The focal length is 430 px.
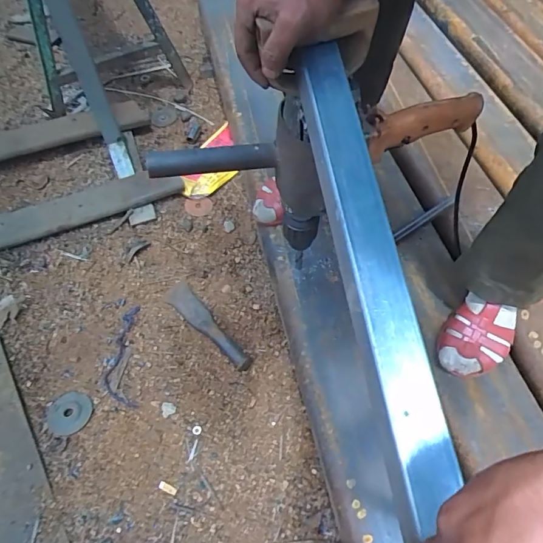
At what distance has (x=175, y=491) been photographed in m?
0.676

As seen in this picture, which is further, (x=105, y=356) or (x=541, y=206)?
(x=105, y=356)

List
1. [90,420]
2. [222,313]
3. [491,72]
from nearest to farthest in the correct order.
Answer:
1. [90,420]
2. [222,313]
3. [491,72]

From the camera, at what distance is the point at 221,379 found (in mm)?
775

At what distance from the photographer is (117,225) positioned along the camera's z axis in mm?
953

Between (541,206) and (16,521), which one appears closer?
(541,206)

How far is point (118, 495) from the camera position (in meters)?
0.674

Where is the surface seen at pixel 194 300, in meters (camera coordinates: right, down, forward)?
(-0.152, 0.057, 0.848)

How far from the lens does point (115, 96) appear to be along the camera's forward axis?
115.8cm

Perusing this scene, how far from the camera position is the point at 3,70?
1.251m

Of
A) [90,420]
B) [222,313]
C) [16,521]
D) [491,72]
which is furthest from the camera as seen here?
[491,72]

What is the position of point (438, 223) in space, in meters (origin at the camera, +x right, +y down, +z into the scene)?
(0.317, -0.092, 0.823)

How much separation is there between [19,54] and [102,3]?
366mm

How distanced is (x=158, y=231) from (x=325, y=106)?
24.90 inches

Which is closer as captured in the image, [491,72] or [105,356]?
[105,356]

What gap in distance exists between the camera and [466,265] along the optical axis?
644mm

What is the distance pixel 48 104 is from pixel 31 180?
0.802 ft

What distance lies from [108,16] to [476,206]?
51.40 inches

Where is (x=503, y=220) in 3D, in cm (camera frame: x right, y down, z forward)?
(30.1, -6.6, 56.1)

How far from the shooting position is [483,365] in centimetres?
65.5

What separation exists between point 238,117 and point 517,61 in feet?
2.364

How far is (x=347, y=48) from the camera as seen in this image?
16.93 inches

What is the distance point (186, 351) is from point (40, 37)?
2.524ft
